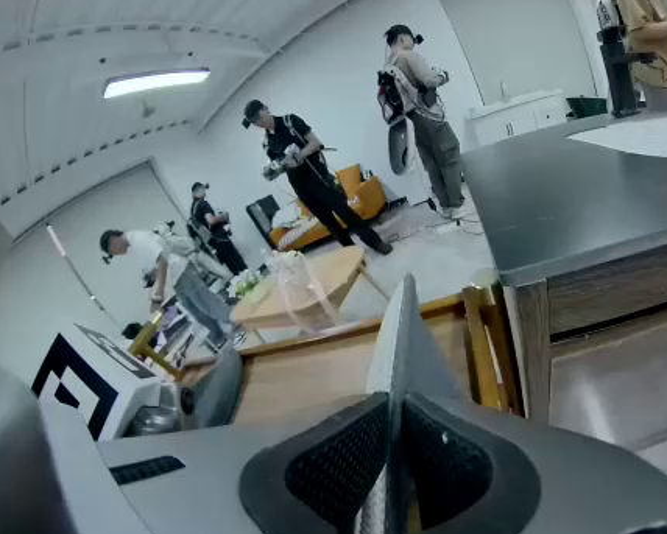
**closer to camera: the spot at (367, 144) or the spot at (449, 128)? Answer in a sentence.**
The spot at (449, 128) is closer to the camera.

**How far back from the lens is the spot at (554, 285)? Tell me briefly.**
About 9 centimeters.

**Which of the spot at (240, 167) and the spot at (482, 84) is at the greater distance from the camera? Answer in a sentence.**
That would be the spot at (240, 167).

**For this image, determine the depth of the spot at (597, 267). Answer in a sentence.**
I'd say 7 centimeters.

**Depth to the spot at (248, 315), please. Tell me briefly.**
About 130 centimeters.

